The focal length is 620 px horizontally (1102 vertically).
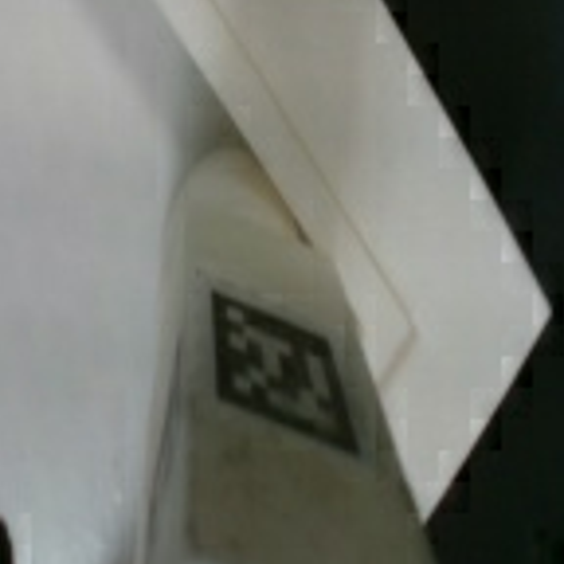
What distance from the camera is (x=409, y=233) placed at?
0.129 metres

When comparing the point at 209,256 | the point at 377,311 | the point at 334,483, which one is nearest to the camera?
the point at 334,483

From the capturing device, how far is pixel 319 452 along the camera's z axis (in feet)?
0.261

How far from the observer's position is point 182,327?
8.8 cm

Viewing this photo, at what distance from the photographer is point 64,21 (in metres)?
0.136

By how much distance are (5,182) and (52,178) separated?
0.011m

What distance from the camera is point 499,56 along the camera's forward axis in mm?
155

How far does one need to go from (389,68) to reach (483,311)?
3.7 centimetres

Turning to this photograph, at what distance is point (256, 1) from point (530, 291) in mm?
68

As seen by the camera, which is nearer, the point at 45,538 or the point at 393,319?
the point at 393,319

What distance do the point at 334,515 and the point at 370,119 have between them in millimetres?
61

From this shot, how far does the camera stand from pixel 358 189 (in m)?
0.126

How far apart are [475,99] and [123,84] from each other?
8.5cm

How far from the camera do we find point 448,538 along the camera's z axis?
7.23 inches

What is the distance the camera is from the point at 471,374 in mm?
138

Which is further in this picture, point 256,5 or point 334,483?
point 256,5

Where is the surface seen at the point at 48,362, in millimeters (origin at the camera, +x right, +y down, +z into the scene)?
(-59, 12, 154)

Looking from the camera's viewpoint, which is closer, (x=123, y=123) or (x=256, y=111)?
(x=256, y=111)

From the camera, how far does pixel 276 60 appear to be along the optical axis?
0.118 meters

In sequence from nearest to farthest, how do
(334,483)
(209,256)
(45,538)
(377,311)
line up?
(334,483), (209,256), (377,311), (45,538)

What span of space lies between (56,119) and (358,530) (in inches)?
3.91

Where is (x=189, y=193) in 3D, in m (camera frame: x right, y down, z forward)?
(-0.019, -0.010, 0.128)

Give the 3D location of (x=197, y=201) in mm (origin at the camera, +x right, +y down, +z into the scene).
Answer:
(-17, -9, 123)
